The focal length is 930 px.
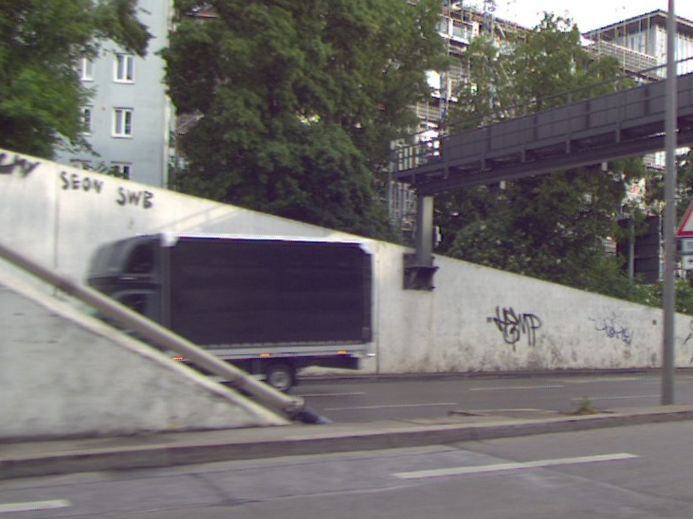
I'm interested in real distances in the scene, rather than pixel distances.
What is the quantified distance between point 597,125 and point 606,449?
41.9 feet

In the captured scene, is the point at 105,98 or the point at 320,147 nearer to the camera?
the point at 320,147

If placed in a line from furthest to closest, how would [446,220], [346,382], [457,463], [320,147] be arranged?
[446,220] > [320,147] > [346,382] > [457,463]

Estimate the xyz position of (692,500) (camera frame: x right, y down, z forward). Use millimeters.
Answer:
(2737, 1831, 7179)

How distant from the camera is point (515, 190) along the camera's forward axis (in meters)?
33.5

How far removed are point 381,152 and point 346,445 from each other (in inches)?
999

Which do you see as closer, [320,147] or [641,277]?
[320,147]

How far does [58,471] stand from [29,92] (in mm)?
18323

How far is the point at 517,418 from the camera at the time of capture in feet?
37.2

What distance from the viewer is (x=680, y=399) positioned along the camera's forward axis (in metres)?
13.7

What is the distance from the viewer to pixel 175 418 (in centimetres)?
1015

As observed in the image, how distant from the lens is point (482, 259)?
2904cm

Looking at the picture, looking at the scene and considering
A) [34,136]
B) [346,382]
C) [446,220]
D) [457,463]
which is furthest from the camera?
[446,220]

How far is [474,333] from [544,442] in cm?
1872

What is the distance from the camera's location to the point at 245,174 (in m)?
29.7

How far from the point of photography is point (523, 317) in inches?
1171

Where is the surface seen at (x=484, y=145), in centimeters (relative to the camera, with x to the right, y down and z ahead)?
(360, -283, 2423)

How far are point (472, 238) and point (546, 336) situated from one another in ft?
17.5

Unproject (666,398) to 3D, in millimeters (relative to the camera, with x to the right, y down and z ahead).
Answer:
(4873, 2028, 13890)

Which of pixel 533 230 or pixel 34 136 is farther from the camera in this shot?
pixel 533 230

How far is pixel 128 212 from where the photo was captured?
2347cm

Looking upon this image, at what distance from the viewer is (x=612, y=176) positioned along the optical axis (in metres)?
33.4

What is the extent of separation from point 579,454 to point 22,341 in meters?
5.71
